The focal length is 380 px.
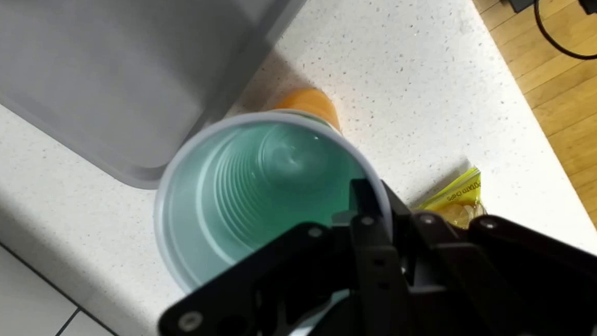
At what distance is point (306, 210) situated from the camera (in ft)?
0.778

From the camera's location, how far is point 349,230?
12.6cm

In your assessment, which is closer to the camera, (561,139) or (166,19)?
(166,19)

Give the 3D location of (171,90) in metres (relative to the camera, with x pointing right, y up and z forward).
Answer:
(-0.125, 0.076, 0.375)

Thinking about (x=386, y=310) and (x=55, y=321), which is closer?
(x=386, y=310)

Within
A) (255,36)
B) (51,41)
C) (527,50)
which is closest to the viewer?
(255,36)

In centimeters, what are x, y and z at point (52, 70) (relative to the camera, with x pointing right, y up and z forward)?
(-24.8, 9.9, 38.5)

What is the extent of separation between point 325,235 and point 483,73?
0.909ft

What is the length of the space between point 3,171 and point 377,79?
450 mm

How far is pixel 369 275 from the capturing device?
9.3 centimetres

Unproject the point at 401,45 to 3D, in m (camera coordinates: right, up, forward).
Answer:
(0.089, 0.106, 0.326)

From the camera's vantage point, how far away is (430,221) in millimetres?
126

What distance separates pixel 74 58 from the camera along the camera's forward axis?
0.375 metres

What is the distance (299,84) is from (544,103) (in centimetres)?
104.0

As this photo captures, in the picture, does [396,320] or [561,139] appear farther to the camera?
[561,139]

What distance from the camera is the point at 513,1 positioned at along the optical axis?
0.942m

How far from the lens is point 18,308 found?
0.492 m

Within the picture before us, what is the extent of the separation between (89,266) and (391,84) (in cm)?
45.2

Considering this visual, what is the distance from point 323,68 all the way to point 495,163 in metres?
0.188

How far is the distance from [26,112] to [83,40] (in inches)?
4.56

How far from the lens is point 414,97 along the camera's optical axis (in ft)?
1.128

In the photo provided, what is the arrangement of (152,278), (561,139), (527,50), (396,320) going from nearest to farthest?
1. (396,320)
2. (152,278)
3. (527,50)
4. (561,139)

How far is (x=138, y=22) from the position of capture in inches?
13.77
